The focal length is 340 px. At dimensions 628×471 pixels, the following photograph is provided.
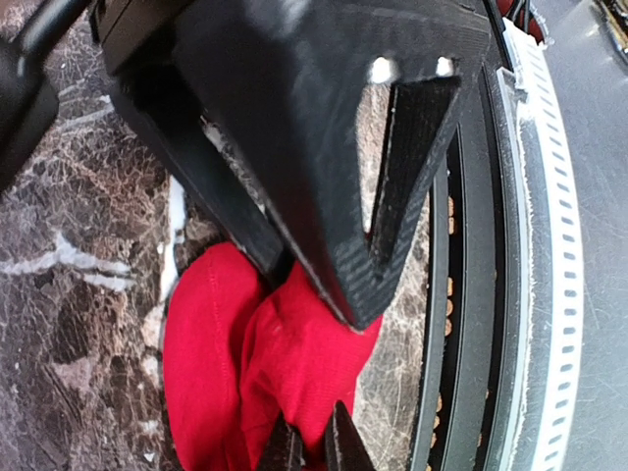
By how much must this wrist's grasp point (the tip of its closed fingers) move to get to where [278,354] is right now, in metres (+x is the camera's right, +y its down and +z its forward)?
(-0.009, -0.022, -0.008)

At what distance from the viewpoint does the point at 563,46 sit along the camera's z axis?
0.729 ft

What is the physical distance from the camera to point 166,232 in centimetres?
10.4

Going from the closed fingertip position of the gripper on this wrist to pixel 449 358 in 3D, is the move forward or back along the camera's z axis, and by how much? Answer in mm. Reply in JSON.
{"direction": "forward", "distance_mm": 38}

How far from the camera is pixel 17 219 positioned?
88 millimetres

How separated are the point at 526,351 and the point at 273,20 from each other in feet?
0.565

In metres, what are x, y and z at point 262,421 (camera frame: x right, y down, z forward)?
(-0.013, 0.054, 0.088)

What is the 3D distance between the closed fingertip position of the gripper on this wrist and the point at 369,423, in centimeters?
3.5

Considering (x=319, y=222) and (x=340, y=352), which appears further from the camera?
(x=340, y=352)

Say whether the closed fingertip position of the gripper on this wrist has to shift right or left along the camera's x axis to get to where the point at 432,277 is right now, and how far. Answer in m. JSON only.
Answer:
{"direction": "right", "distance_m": 0.049}

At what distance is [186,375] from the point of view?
0.300 ft

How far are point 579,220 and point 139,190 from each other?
0.786ft

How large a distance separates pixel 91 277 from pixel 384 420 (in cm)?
11.6

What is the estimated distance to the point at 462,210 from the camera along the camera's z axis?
14.0 centimetres

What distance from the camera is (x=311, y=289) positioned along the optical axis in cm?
8.6

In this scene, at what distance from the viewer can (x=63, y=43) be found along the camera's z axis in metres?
0.102

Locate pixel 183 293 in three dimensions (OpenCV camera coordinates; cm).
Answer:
(-3.7, 1.7, 9.6)

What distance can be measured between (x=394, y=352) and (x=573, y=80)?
0.286 metres

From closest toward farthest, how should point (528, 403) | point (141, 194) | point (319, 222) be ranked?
point (319, 222)
point (141, 194)
point (528, 403)

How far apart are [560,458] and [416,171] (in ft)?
0.689

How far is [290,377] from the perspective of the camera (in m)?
0.077

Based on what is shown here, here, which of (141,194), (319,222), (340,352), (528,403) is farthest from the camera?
(528,403)

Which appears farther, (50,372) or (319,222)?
(50,372)

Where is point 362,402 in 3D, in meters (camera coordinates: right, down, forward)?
(0.021, 0.060, 0.112)

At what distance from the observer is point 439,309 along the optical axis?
0.127 m

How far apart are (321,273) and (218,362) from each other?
0.051m

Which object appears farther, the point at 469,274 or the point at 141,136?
the point at 469,274
